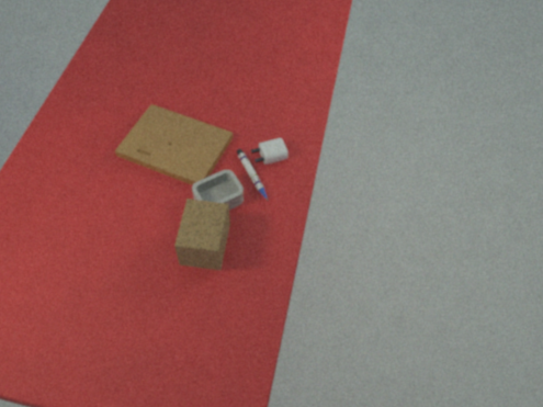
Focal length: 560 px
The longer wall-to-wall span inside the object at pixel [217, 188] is 6.2 centimeters.
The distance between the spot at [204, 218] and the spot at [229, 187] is 11.7 centimeters.
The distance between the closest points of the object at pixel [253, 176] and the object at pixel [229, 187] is 2.8 centimeters.
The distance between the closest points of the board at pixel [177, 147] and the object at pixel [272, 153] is 4.6 centimeters.
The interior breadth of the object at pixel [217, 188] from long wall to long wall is 4.5 centimeters.
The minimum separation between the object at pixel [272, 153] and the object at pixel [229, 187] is 5.2 centimeters.
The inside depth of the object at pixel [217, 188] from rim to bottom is 2.4 centimeters.
